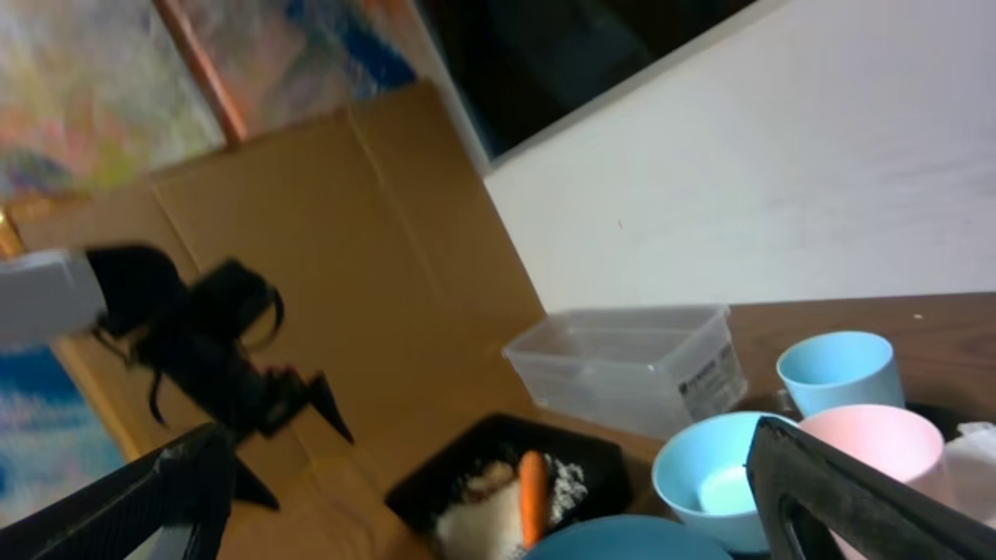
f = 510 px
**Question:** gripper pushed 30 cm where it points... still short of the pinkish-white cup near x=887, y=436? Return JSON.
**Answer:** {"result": false}

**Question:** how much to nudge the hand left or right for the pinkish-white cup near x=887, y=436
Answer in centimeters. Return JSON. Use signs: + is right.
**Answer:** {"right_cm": 24.0}

